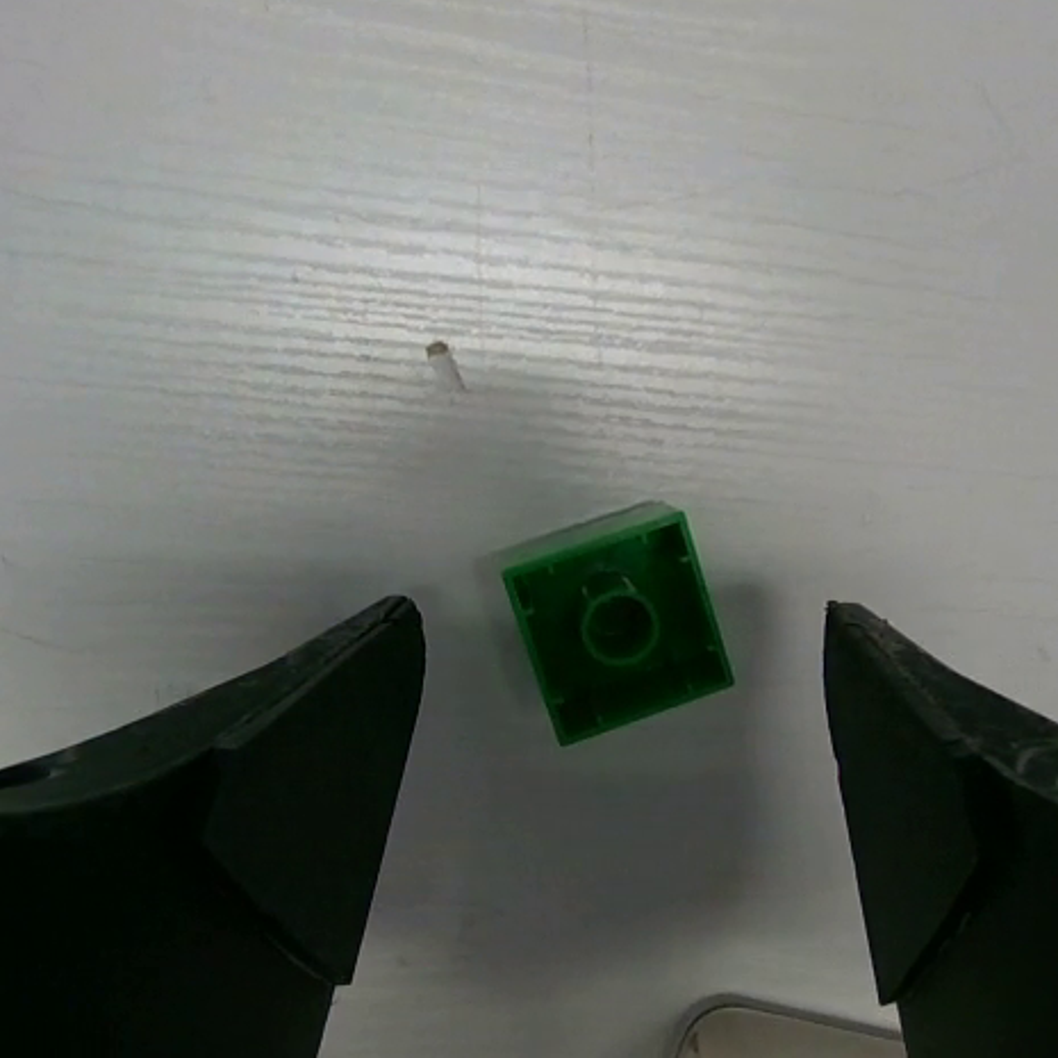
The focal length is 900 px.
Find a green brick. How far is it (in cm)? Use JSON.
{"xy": [610, 597], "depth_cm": 14.8}
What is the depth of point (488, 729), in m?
0.169
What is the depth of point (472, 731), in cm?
16.9
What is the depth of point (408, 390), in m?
0.160
